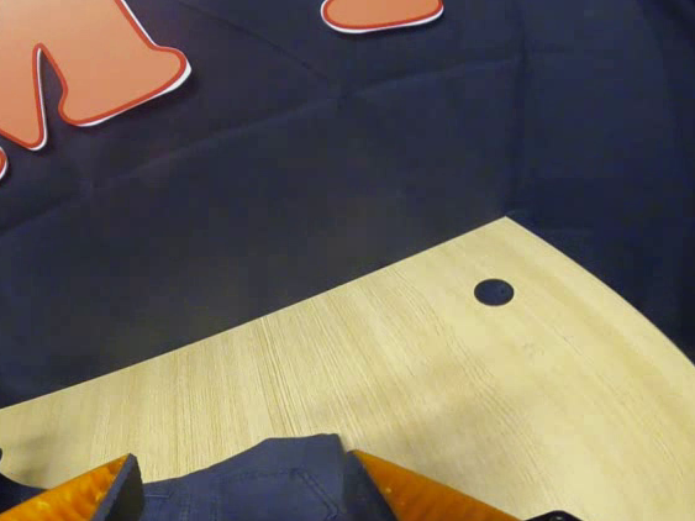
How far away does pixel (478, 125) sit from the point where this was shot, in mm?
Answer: ~504 mm.
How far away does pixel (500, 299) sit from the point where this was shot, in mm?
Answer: ~495 mm.
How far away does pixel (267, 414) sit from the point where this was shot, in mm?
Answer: ~414 mm.
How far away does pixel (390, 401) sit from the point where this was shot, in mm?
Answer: ~400 mm.
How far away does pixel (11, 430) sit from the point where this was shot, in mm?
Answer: ~437 mm.
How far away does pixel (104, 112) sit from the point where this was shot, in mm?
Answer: ~324 mm.
